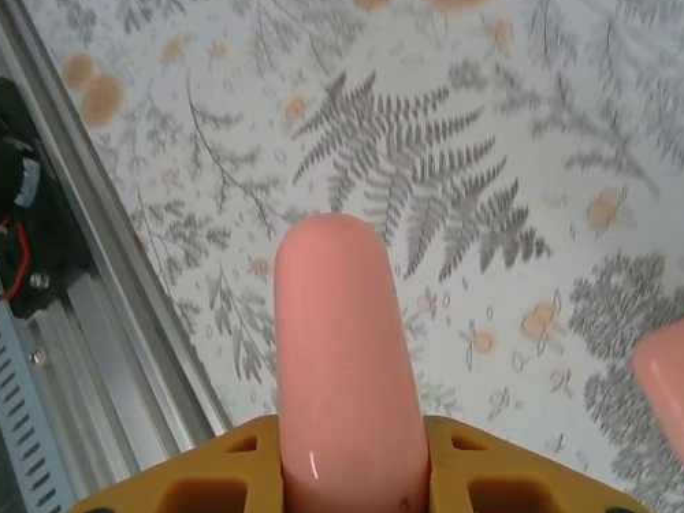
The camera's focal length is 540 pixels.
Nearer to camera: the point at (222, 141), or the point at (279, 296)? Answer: the point at (279, 296)
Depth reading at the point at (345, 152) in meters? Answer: 0.303 m
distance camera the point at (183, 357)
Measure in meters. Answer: 0.320 m
